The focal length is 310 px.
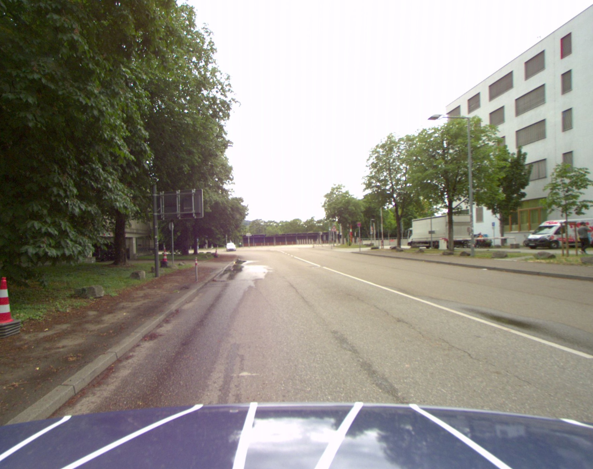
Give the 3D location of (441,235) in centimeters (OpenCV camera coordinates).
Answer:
(1445, 22, 3422)

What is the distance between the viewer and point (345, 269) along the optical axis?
1767cm

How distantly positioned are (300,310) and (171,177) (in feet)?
46.6

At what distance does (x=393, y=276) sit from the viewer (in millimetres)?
14096

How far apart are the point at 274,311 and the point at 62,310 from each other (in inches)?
201

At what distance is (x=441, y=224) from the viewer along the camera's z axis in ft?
113

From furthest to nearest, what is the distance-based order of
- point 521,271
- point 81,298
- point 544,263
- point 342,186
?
point 342,186 > point 544,263 > point 521,271 > point 81,298

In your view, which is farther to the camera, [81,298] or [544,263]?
[544,263]

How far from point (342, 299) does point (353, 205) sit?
134 feet

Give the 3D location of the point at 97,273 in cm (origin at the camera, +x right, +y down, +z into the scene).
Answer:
(-954, 185, 1358)

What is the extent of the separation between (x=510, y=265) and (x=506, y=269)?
1.50 m

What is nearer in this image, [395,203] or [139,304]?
[139,304]

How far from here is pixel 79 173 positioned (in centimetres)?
718

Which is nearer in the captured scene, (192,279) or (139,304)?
(139,304)

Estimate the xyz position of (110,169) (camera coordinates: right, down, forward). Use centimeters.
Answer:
(-577, -200, 898)

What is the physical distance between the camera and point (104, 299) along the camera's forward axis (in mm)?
8278

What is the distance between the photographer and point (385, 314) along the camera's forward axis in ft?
24.0

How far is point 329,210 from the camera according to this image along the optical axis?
162 ft

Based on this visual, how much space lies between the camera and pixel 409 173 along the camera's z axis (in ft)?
89.3

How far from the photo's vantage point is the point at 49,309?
682 cm

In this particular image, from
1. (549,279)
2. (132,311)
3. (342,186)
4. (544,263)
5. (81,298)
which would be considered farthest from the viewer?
(342,186)

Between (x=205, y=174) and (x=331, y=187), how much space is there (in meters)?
40.7

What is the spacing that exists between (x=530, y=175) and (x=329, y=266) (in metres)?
25.5
